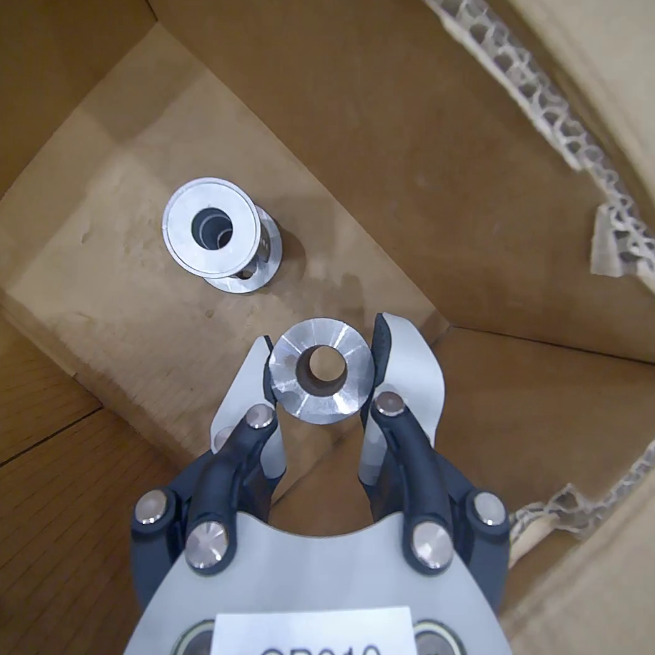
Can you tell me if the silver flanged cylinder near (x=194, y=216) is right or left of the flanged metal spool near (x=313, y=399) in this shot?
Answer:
Left
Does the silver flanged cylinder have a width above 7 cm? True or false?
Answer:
False
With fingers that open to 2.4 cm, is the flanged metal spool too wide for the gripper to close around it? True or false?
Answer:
True
